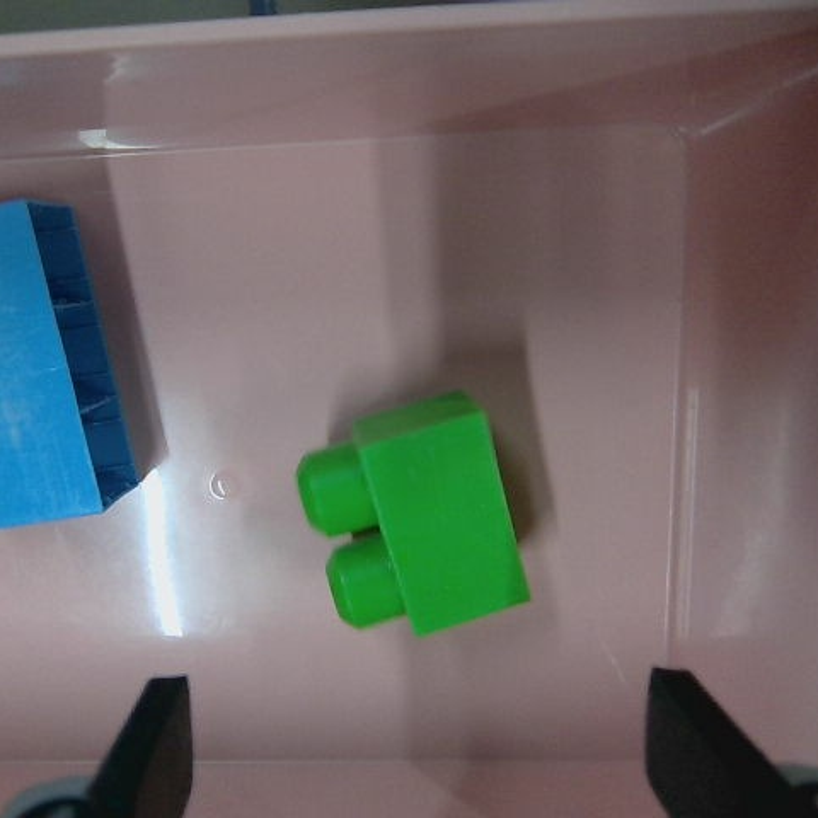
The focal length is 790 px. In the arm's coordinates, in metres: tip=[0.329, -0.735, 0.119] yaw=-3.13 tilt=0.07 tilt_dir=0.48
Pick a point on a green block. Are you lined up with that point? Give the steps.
Green block: at (414, 486)
Going straight down, the gripper lands at: (411, 562)
Gap right in the picture ≈ 0.001 m
Gap up in the picture ≈ 0.024 m
Picture right, in the arm's axes = (cos(yaw), sin(yaw)) = (cos(-3.13), sin(-3.13)) = (-1.000, -0.012)
Picture up, in the arm's axes = (-sin(yaw), cos(yaw)) = (0.012, -1.000)
Move = gap right * picture right + gap up * picture up = 0.001 * (-1.000, -0.012) + 0.024 * (0.012, -1.000) = (-0.001, -0.024) m
Target = tip + move = (0.329, -0.735) + (-0.001, -0.024) = (0.328, -0.759) m
Length of the move = sqrt((-0.001)^2 + (-0.024)^2) = 0.024 m
Lined up (within 0.02 m)? 0.024 >= 0.02, so no
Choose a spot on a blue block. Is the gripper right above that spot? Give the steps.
Blue block: at (17, 367)
Going straight down, the gripper lands at: (411, 562)
Gap right in the picture ≈ -0.115 m
Gap up in the picture ≈ 0.062 m
Picture right, in the arm's axes = (cos(yaw), sin(yaw)) = (cos(-3.13), sin(-3.13)) = (-1.000, -0.012)
Picture up, in the arm's axes = (-sin(yaw), cos(yaw)) = (0.012, -1.000)
Move = gap right * picture right + gap up * picture up = -0.115 * (-1.000, -0.012) + 0.062 * (0.012, -1.000) = (0.116, -0.061) m
Target = tip + move = (0.329, -0.735) + (0.116, -0.061) = (0.445, -0.796) m
Length of the move = sqrt(0.116^2 + (-0.061)^2) = 0.131 m
Lined up (within 0.02 m)? 0.131 >= 0.02, so no
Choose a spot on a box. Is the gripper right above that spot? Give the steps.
Box: at (604, 220)
Going straight down, the gripper lands at: (411, 562)
Gap right in the picture ≈ 0.062 m
Gap up in the picture ≈ 0.101 m
Picture right, in the arm's axes = (cos(yaw), sin(yaw)) = (cos(-3.13), sin(-3.13)) = (-1.000, -0.012)
Picture up, in the arm's axes = (-sin(yaw), cos(yaw)) = (0.012, -1.000)
Move = gap right * picture right + gap up * picture up = 0.062 * (-1.000, -0.012) + 0.101 * (0.012, -1.000) = (-0.061, -0.102) m
Target = tip + move = (0.329, -0.735) + (-0.061, -0.102) = (0.268, -0.837) m
Length of the move = sqrt((-0.061)^2 + (-0.102)^2) = 0.119 m
Lined up (within 0.02 m)? 0.119 >= 0.02, so no
